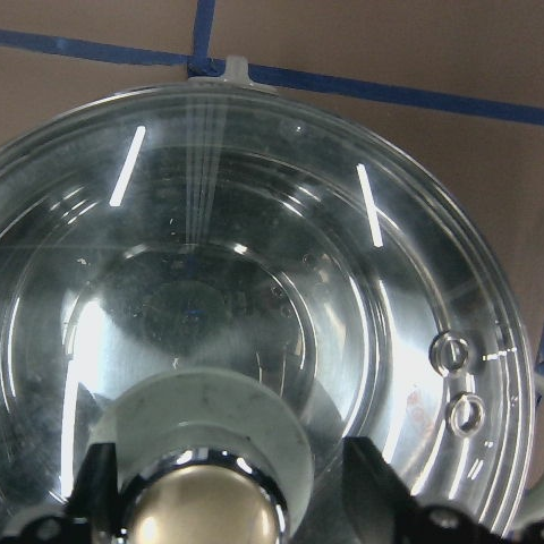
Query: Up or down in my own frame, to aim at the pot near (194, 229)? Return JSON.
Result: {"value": "up"}
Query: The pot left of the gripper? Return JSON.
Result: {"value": true}
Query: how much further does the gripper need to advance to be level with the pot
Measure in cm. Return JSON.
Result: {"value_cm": 7.9}
